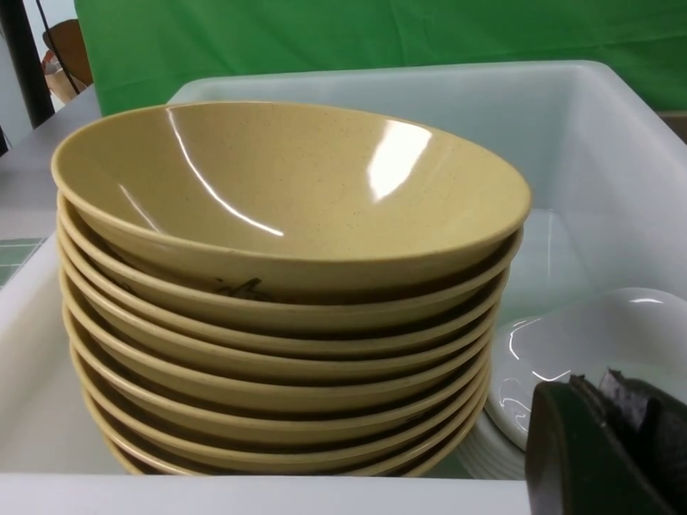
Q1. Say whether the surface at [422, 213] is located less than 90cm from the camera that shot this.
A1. Yep.

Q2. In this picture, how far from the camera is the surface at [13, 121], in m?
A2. 0.806m.

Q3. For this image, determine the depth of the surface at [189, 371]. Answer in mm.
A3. 238mm.

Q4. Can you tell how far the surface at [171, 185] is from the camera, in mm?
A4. 370mm.

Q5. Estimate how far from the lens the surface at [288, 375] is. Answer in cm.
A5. 23.6cm.

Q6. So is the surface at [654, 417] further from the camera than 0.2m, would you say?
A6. Nope.

